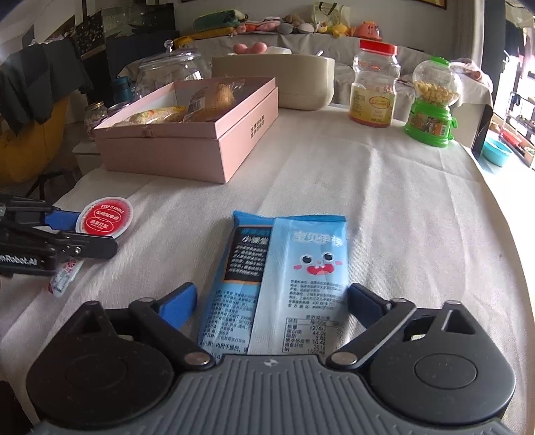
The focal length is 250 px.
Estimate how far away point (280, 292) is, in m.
0.141
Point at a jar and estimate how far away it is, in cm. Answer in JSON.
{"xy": [376, 65], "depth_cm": 31.1}
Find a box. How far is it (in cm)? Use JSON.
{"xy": [205, 151], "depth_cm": 23.0}
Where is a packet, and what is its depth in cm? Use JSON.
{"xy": [290, 262], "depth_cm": 15.6}
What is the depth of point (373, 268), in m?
0.169
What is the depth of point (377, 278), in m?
0.162
